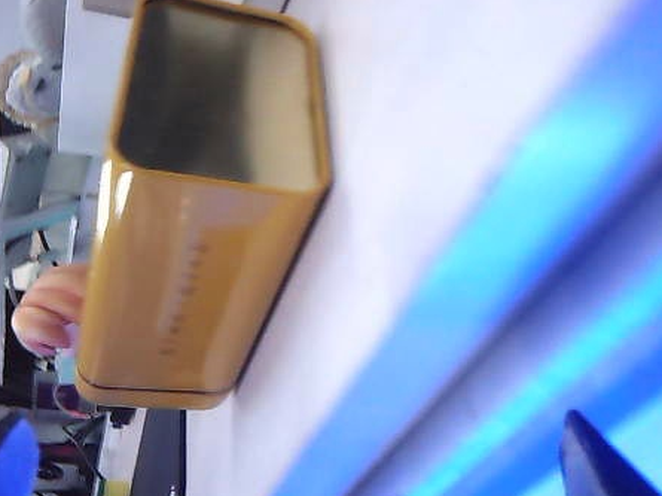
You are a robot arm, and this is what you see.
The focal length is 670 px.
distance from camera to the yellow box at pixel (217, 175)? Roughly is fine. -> It's roughly 18 centimetres from the lens.
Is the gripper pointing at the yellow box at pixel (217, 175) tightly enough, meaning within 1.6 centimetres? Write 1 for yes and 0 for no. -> 0
